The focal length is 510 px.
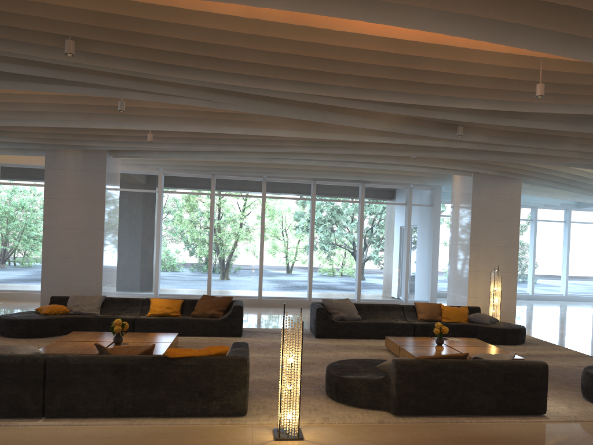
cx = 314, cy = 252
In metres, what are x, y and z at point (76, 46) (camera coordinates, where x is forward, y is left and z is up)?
(5.14, 2.38, 2.06)

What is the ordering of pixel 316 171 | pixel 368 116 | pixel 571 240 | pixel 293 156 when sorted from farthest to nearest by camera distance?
1. pixel 571 240
2. pixel 316 171
3. pixel 293 156
4. pixel 368 116

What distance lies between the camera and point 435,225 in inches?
577

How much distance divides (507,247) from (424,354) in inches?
240

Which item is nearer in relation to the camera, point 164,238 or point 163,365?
point 163,365

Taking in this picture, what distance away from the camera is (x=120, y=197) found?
1370 centimetres

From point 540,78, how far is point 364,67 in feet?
6.51

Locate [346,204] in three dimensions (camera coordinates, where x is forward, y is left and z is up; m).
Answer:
(14.53, -0.91, 1.34)

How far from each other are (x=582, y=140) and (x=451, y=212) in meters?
5.00

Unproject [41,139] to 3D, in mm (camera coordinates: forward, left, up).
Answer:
(10023, 5326, 2201)

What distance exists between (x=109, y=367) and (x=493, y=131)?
21.6 feet

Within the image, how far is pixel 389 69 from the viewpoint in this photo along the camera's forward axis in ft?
19.3

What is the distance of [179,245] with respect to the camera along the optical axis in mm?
13931

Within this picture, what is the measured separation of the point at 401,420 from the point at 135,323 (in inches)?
220

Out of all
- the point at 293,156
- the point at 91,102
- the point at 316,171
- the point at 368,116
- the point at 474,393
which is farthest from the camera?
the point at 316,171

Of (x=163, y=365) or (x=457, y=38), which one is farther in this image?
(x=457, y=38)

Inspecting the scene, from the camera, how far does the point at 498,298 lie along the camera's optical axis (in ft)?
36.7

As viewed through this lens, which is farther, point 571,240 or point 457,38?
point 571,240

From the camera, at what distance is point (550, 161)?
33.5 ft

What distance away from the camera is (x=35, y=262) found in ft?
44.1

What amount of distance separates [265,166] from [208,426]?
30.2ft

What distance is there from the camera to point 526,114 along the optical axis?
282 inches

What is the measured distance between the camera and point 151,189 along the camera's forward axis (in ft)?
45.3
